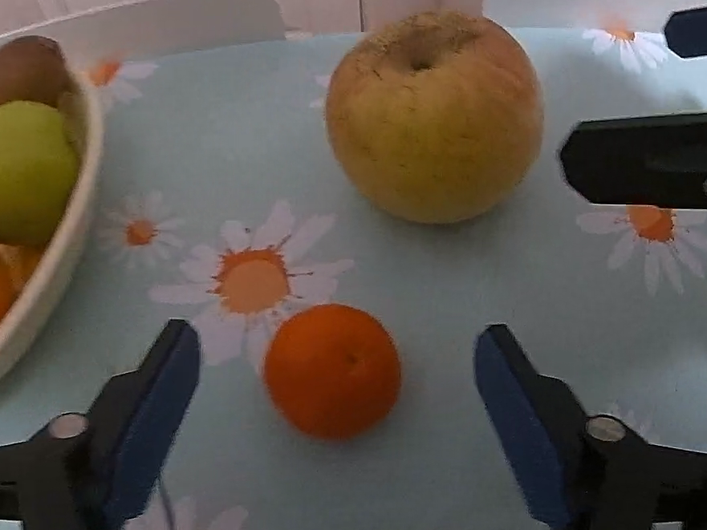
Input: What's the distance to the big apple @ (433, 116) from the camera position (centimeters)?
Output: Close to 13.0 cm.
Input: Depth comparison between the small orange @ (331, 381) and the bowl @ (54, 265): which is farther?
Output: The bowl is more distant.
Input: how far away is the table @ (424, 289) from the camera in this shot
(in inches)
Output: The depth is 6.4 in.
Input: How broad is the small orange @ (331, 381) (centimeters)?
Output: I'd estimate 3.4 cm.
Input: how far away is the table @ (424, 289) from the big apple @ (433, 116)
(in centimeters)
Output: Straight line: 6.0 cm.
